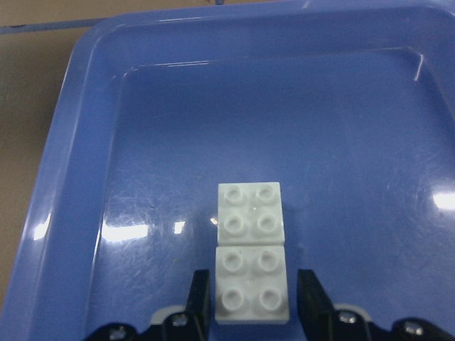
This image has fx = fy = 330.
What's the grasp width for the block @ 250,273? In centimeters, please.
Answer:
roughly 3.1 centimetres
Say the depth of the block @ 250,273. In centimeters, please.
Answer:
roughly 14.7 centimetres
